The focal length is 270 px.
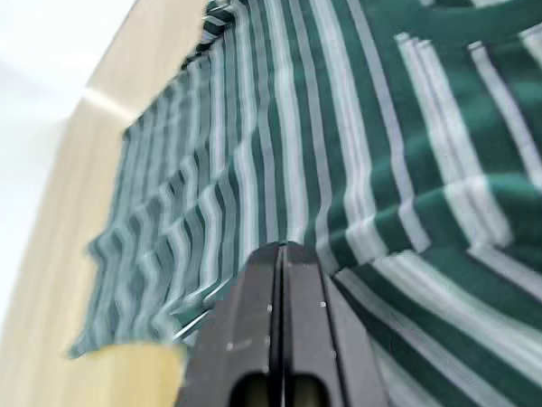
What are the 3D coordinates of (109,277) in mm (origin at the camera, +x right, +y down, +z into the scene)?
(-164, 75, 279)

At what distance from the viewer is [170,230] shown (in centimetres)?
21.7

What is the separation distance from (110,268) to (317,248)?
25.1 centimetres

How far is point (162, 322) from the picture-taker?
185mm

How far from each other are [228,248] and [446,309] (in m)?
0.115

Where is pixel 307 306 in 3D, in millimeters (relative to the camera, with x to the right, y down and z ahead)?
(9, 24, 62)

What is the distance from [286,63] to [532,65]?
5.34 inches

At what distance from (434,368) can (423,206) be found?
0.181ft

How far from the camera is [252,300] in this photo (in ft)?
0.211

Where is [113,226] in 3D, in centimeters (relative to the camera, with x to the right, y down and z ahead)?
(-18.1, 2.7, 31.9)

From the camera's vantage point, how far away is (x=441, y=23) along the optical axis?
124 mm

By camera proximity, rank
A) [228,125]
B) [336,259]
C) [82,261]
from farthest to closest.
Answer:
[82,261] → [228,125] → [336,259]

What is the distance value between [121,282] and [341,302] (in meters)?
0.250

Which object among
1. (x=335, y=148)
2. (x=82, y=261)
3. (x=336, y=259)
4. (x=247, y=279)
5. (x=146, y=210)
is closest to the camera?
(x=247, y=279)

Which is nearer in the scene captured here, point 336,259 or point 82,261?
point 336,259

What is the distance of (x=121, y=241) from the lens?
0.945ft

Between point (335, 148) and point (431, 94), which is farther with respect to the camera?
point (335, 148)

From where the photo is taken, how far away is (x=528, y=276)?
79 mm

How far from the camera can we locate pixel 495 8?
0.108 meters

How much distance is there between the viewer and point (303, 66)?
18.0cm

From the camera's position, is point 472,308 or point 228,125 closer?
point 472,308

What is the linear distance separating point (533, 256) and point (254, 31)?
249 millimetres

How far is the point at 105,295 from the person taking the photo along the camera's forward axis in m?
0.271
